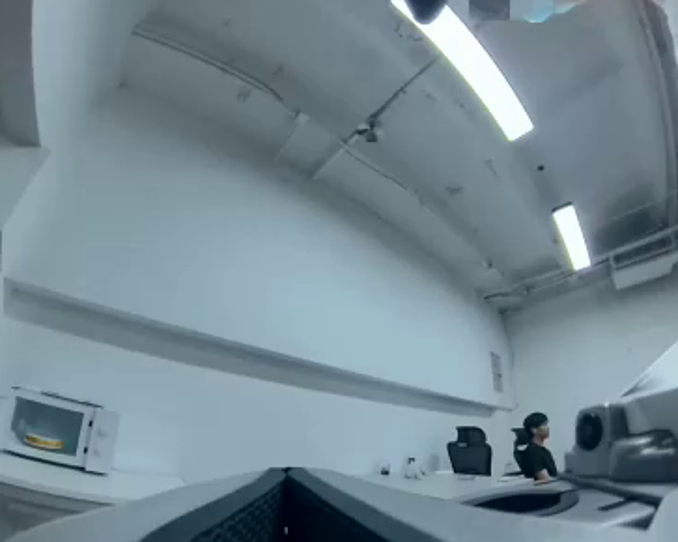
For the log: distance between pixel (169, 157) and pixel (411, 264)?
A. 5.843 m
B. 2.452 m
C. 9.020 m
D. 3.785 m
B. 2.452 m
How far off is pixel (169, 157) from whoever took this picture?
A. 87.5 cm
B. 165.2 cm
B. 165.2 cm
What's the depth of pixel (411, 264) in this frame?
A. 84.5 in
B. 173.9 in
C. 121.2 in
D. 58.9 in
C. 121.2 in
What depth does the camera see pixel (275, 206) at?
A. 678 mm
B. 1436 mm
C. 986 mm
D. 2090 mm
D. 2090 mm
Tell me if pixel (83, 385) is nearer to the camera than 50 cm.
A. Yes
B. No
B. No
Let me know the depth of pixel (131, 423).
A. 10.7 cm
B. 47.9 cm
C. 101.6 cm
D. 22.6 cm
C. 101.6 cm
